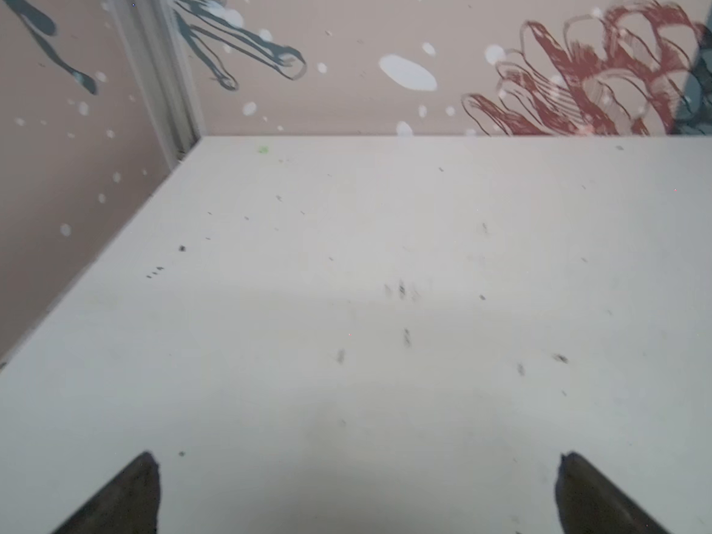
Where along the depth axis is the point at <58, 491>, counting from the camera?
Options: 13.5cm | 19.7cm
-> 19.7cm
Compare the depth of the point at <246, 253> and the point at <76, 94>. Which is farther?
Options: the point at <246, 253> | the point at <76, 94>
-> the point at <76, 94>
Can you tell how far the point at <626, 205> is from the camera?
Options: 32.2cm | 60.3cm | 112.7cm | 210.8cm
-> 32.2cm
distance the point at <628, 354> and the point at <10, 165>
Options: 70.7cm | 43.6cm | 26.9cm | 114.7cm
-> 43.6cm
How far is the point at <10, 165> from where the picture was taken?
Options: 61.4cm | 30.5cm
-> 30.5cm
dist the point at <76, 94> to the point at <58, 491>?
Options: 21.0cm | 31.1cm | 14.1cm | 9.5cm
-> 31.1cm
